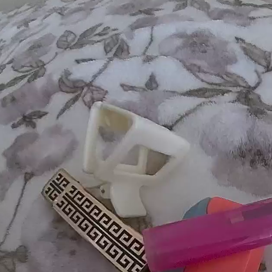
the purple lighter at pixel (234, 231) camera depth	3.8 inches
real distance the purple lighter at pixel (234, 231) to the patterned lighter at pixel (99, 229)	2.6 inches
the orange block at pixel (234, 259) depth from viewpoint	3.8 inches
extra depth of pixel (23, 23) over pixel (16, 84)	5.3 inches
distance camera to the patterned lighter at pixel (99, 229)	5.0 inches
